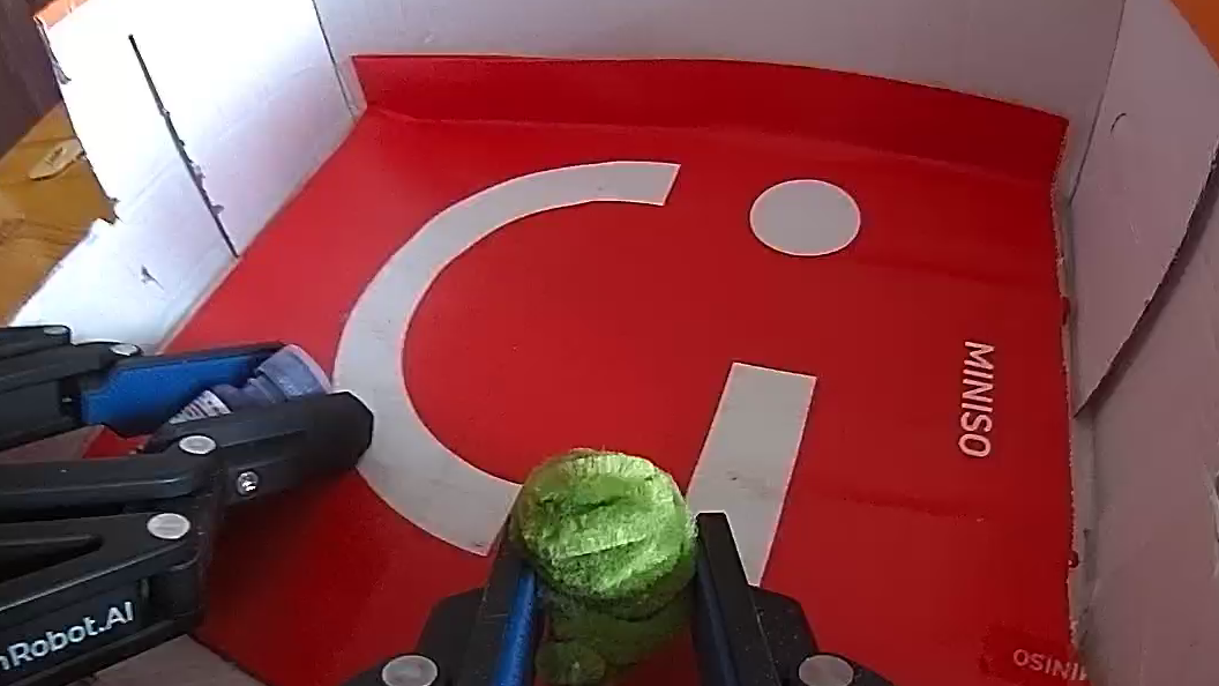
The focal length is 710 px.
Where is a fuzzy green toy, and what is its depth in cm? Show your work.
Pixel: (600, 522)
Edge pixels: (539, 580), (693, 552)
Size in the image = √((693 − 539)² + (580 − 552)²) = 157 px
Real size ≈ 2.2 cm
Depth = focal length × real size ÷ size in the image = 710 × 2.2 ÷ 157 = 9.9 cm
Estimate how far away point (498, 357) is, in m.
0.183
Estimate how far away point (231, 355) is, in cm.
15.9
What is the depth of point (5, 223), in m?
0.314
